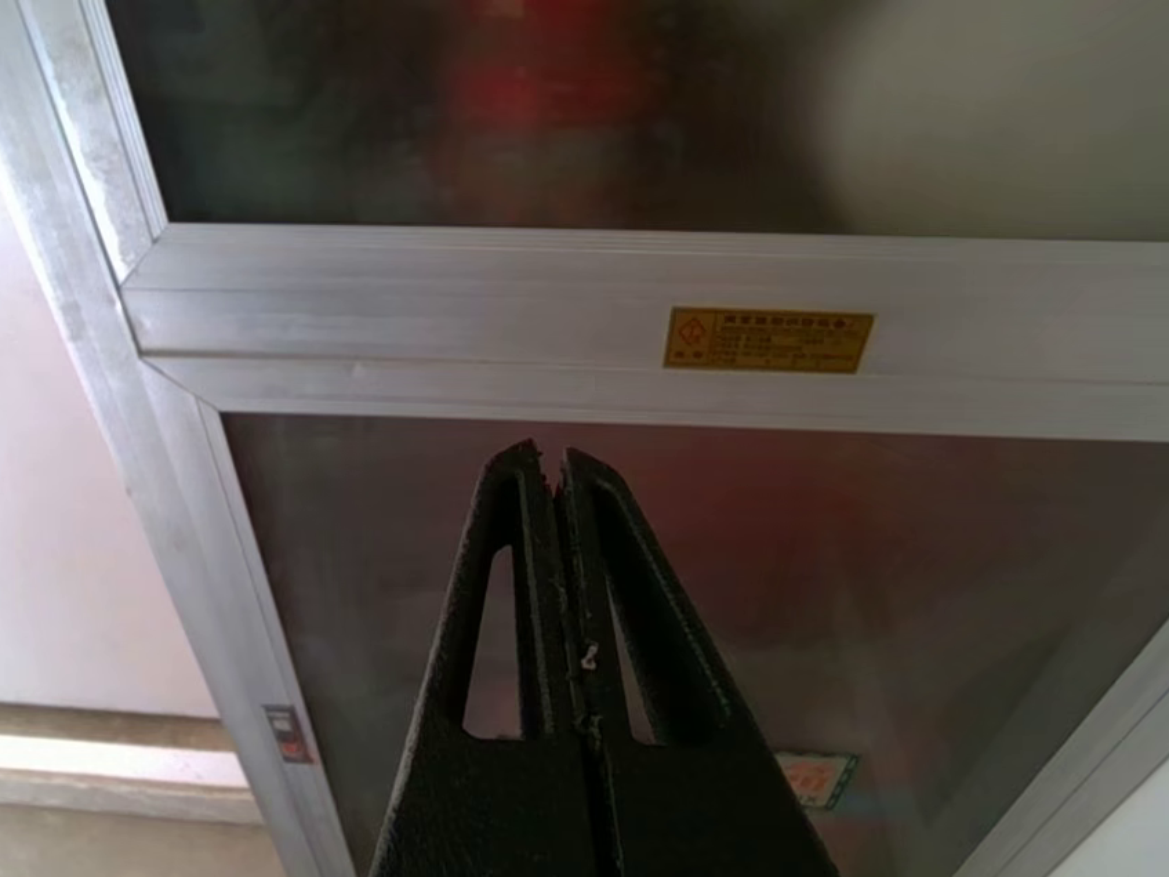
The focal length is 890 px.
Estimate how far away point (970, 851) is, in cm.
72.6
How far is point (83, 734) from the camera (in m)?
1.14
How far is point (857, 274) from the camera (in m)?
0.37
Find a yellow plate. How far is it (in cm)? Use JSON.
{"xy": [769, 339], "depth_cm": 39.4}
